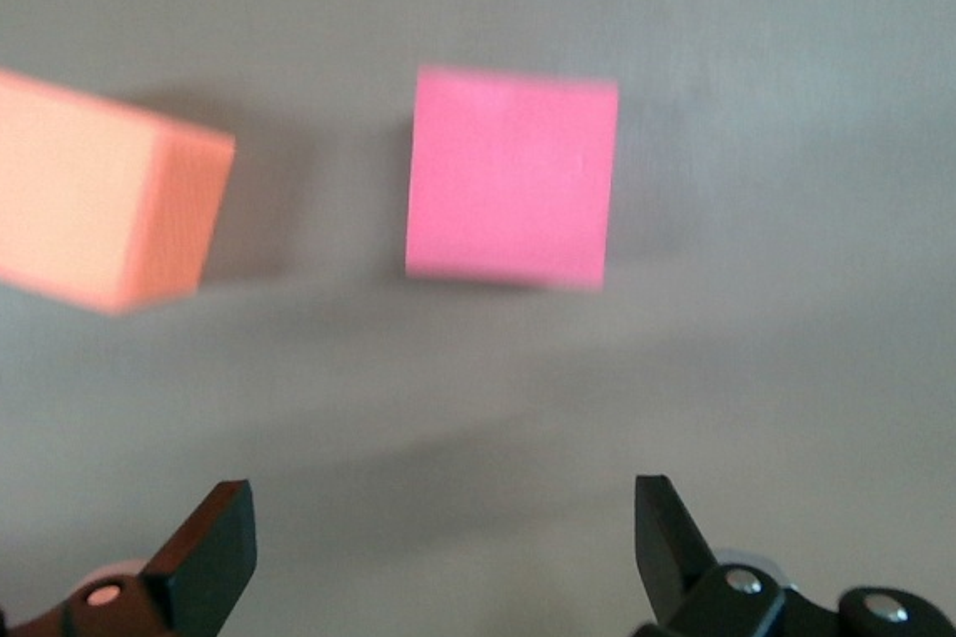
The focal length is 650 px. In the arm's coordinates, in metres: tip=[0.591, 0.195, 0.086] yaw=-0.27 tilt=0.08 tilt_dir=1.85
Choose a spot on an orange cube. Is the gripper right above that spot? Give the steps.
Orange cube: pixel (85, 197)
Going straight down, the gripper lands at: (467, 395)
Offset right in the picture ≈ -0.110 m
Offset up in the picture ≈ 0.076 m
Picture right, in the arm's axes = (cos(yaw), sin(yaw)) = (cos(-0.27), sin(-0.27)) = (0.964, -0.267)
Picture up, in the arm's axes = (-sin(yaw), cos(yaw)) = (0.267, 0.964)
Move = offset right × picture right + offset up × picture up = -0.110 × (0.964, -0.267) + 0.076 × (0.267, 0.964) = (-0.086, 0.103) m
Goal = tip + move = (0.591, 0.195) + (-0.086, 0.103) = (0.505, 0.298) m
Length of the move = √((-0.086)² + 0.103²) = 0.134 m
Lined up (within 0.02 m)? 0.134 ≥ 0.02, so no
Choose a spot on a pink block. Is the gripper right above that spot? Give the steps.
Pink block: pixel (511, 172)
Going straight down, the gripper lands at: (467, 395)
Offset right in the picture ≈ 0.018 m
Offset up in the picture ≈ 0.083 m
Picture right, in the arm's axes = (cos(yaw), sin(yaw)) = (cos(-0.27), sin(-0.27)) = (0.964, -0.267)
Picture up, in the arm's axes = (-sin(yaw), cos(yaw)) = (0.267, 0.964)
Move = offset right × picture right + offset up × picture up = 0.018 × (0.964, -0.267) + 0.083 × (0.267, 0.964) = (0.040, 0.075) m
Goal = tip + move = (0.591, 0.195) + (0.040, 0.075) = (0.631, 0.270) m
Length of the move = √(0.040² + 0.075²) = 0.085 m
Lined up (within 0.02 m)? 0.085 ≥ 0.02, so no
